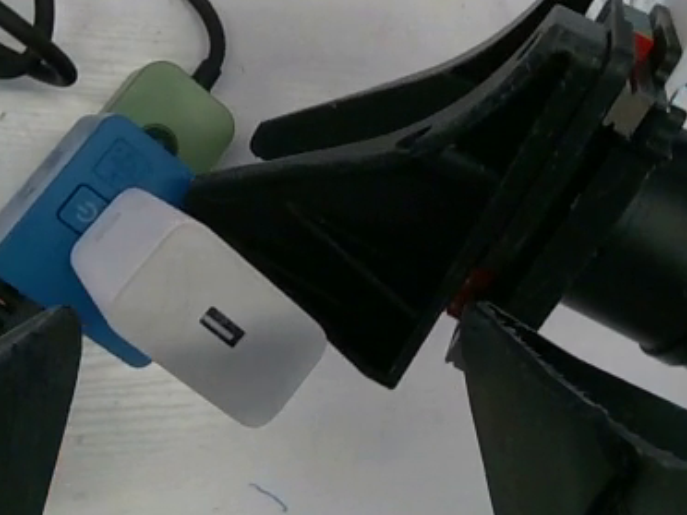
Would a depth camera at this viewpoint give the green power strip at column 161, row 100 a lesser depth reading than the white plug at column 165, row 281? no
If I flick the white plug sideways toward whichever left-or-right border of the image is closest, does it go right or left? left
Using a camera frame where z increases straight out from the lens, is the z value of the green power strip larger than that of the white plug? yes
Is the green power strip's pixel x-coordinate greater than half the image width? no
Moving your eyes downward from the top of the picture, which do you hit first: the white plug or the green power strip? the green power strip
